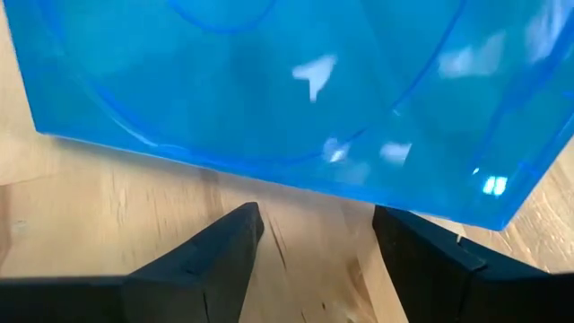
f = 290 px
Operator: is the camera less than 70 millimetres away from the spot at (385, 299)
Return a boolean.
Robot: False
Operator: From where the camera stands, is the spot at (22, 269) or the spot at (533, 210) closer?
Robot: spot at (22, 269)
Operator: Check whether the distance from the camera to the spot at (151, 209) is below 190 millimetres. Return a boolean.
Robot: True
